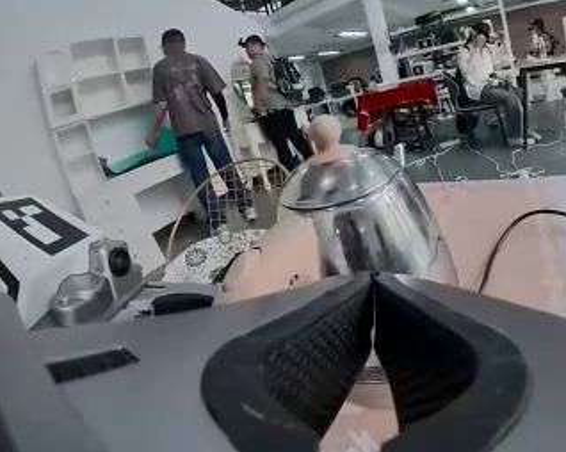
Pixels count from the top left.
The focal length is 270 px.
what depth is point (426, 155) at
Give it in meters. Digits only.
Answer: 2.40
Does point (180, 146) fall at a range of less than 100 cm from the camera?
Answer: No
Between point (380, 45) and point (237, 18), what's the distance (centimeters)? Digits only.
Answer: 232
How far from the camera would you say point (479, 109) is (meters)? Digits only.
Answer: 1.84
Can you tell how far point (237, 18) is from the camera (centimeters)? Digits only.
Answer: 297
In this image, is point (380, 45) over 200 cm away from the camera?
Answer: Yes
